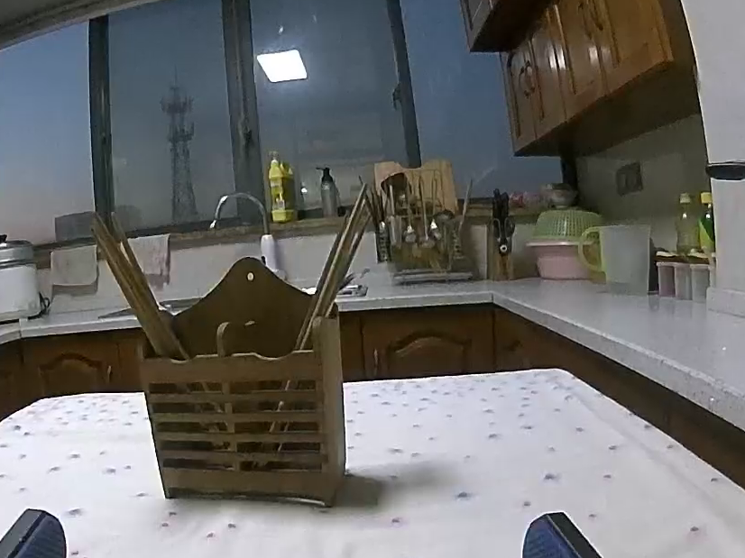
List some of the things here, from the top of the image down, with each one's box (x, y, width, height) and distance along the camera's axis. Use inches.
yellow detergent bottle: [268, 151, 26, 72], 76.8 in
green plastic basket: [532, 208, 71, 33], 64.5 in
clear plastic pitcher: [579, 224, 71, 70], 43.1 in
wooden utensil holder: [140, 316, 205, 190], 16.3 in

